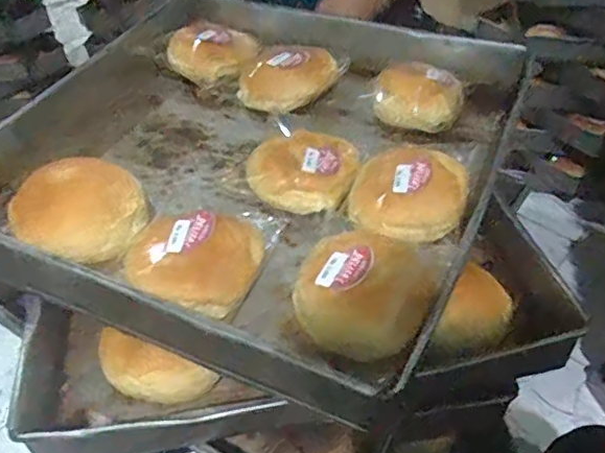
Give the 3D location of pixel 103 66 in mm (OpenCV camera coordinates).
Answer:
(-209, -169, 614)

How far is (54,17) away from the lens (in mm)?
1757

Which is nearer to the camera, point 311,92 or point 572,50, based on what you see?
point 311,92

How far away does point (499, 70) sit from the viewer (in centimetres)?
57.8

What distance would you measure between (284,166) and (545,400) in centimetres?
83.3

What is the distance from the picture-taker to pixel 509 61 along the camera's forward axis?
22.38 inches

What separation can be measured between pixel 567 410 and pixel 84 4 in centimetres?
165.3

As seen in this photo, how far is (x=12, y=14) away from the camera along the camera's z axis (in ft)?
4.87

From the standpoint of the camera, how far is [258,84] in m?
0.58

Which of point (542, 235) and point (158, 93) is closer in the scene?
point (158, 93)

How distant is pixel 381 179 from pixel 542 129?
99.3cm

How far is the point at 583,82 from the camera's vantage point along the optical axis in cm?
123.8

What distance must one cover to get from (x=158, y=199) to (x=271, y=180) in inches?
4.43

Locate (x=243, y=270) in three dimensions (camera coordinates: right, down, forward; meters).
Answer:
(-0.042, 0.032, 0.416)

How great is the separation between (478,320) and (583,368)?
778 mm

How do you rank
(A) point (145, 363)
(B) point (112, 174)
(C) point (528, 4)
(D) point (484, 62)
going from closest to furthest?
1. (A) point (145, 363)
2. (B) point (112, 174)
3. (D) point (484, 62)
4. (C) point (528, 4)

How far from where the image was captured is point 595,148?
4.194 ft

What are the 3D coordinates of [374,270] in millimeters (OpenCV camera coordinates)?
(48, 30, 390)

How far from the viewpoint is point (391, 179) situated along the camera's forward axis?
1.500 ft

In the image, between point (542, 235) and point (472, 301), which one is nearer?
point (472, 301)

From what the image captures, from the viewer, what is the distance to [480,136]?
1.825 ft

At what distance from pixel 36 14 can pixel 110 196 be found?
1.29 meters

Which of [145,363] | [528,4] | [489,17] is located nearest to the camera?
[145,363]
